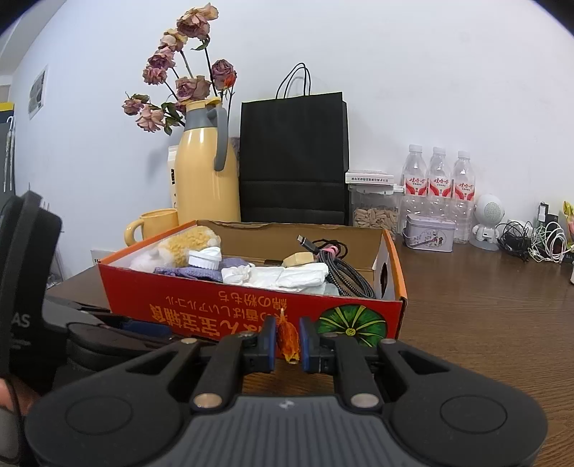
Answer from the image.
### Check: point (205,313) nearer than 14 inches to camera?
Yes.

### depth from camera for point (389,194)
49 centimeters.

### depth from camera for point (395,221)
52 centimeters.

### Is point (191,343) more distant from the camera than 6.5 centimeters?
Yes.

